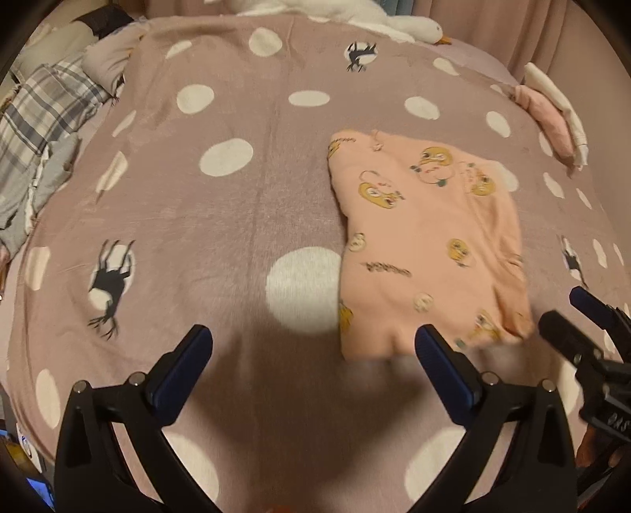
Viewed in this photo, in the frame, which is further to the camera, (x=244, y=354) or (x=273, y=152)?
(x=273, y=152)

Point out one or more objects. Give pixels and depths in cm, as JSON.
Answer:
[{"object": "folded peach garment", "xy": [429, 253], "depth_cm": 17.5}, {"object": "wide dotted blanket", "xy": [237, 221], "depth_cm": 21.2}]

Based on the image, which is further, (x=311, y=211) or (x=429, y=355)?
(x=311, y=211)

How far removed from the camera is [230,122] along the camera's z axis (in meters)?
0.294

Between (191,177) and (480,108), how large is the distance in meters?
0.554

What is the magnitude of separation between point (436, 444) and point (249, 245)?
221 millimetres

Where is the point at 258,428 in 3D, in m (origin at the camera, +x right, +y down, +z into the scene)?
(-0.038, 0.113, 0.129)

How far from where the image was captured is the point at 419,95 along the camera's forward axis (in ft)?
1.151

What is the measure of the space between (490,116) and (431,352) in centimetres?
53.7

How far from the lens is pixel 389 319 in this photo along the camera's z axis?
0.495 ft

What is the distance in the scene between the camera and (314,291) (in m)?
0.180

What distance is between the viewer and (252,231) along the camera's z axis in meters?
0.206

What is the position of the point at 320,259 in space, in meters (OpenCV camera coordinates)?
(0.004, 0.001, 0.194)

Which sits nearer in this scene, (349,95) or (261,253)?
(261,253)

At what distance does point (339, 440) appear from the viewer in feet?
0.418

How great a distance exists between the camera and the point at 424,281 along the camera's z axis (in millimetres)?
160

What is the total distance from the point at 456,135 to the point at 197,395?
476mm

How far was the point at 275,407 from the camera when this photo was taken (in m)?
0.137
